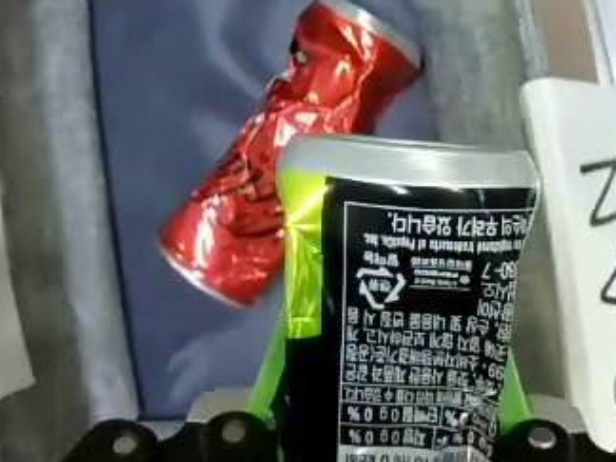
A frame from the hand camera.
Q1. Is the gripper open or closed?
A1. Closed around a can

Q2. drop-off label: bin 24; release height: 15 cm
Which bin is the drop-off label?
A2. Bin 24

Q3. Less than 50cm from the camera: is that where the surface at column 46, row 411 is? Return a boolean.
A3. True

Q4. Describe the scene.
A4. A gripper with green fingers holds a black and lime-green can upside down, with Korean text printed on it. Behind it, a crushed red can lies in a grey-sided bin with a dark blue bottom. White cards or panels are partly visible at the sides, and the one on the right has black markings.

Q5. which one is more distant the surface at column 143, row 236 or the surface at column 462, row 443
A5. The surface at column 143, row 236

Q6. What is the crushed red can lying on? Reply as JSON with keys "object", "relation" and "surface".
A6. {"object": "crushed red can", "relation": "on", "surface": "dark blue bottom of a grey-sided bin"}

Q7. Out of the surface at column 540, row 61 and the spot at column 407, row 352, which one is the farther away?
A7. The surface at column 540, row 61

